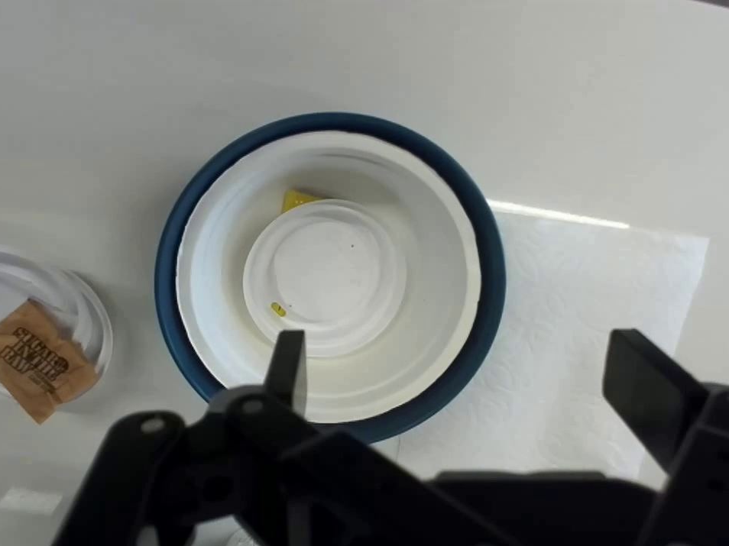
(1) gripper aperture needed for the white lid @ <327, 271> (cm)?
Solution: Best guess: 9.4 cm.
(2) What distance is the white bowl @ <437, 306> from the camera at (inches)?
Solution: Approximately 12.4 in.
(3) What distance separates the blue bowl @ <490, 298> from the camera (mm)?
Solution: The depth is 297 mm.
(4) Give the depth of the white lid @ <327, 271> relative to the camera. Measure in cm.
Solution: 33.8 cm, roughly.
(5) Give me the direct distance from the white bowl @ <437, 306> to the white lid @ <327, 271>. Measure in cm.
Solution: Just about 7.0 cm.
